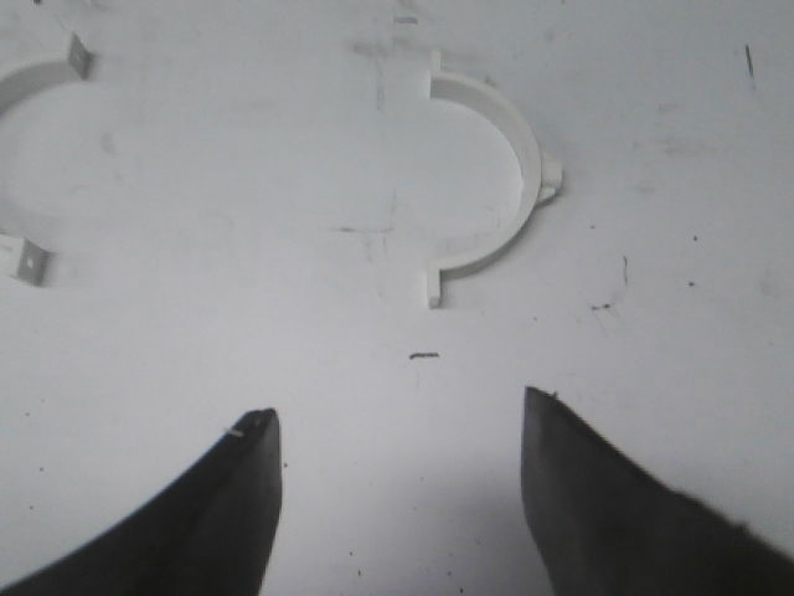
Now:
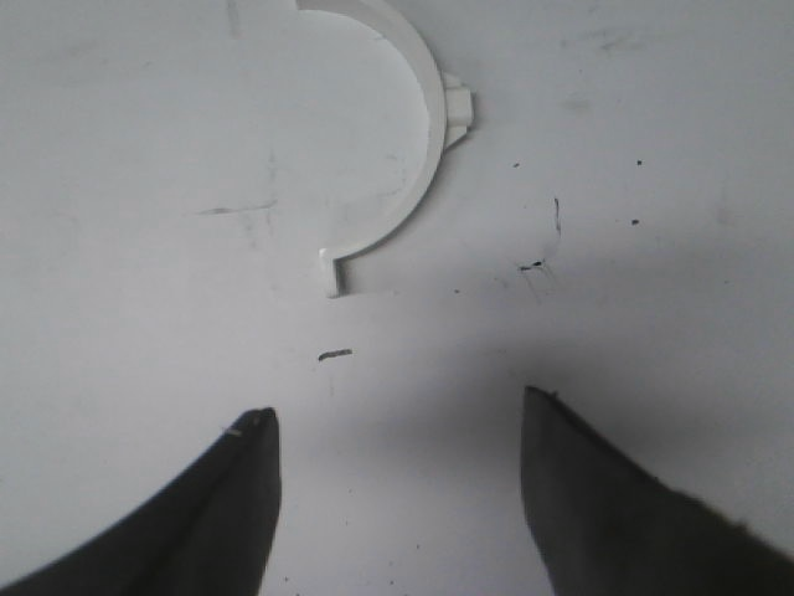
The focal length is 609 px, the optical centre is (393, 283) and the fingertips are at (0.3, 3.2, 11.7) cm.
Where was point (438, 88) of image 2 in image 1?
[536, 159]
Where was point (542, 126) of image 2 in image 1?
[616, 200]
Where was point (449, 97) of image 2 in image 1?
[545, 165]
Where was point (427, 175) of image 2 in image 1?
[520, 220]
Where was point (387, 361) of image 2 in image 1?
[469, 368]
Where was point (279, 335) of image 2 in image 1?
[379, 333]
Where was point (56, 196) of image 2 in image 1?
[218, 205]
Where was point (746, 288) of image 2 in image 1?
[788, 352]
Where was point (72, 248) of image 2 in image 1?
[223, 245]
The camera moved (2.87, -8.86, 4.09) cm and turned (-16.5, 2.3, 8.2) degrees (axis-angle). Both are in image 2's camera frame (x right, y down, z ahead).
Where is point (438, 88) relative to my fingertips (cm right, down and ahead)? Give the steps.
Same point in image 1: (536, 159)
Lens distortion: small
Without the rotation = (536, 159) rotated by (16.5, -2.3, -8.2) degrees = (491, -59)
Shift in y = -59 - 88 = -147 px
Pixels from centre = -59 - 283 = -342 px
Depth = (focal length · move down - pixels from centre · move ahead) / shift = (609 · (-8.86) - (-342) · 4.09) / (-147) = (-5395.74 - (-1398.78)) / (-147) = -3996.96 / (-147) = 27.2 cm
Right of the camera = (x - centre x) · depth / focal length = (438 - 393) · 27.2 / 609 = 2.0 cm
Down from the camera = (y - centre y) · depth / focal length = (88 - 283) · 27.2 / 609 = -8.7 cm
Offset = (right, down, depth) - fingertips = (2.0, -8.7, 27.2) - (0.3, 3.2, 11.7) = (1.7, -11.9, 15.5) cm
Would the fingertips close on that exact spot? no
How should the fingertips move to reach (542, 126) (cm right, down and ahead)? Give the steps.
Same point in image 1: (616, 200)
Lens distortion: small
Without the rotation = (616, 200) rotated by (16.5, -2.3, -8.2) degrees = (580, -21)
Shift in y = -21 - 126 = -147 px
Pixels from centre = -21 - 283 = -304 px
Depth = (focal length · move down - pixels from centre · move ahead) / shift = (609 · (-8.86) - (-304) · 4.09) / (-147) = (-5395.74 - (-1243.36)) / (-147) = -4152.38 / (-147) = 28.2 cm
Right of the camera = (x - centre x) · depth / focal length = (542 - 393) · 28.2 / 609 = 6.9 cm
Down from the camera = (y - centre y) · depth / focal length = (126 - 283) · 28.2 / 609 = -7.3 cm
Offset = (right, down, depth) - fingertips = (6.9, -7.3, 28.2) - (0.3, 3.2, 11.7) = (6.6, -10.5, 16.5) cm
Would the fingertips close on that exact spot? no
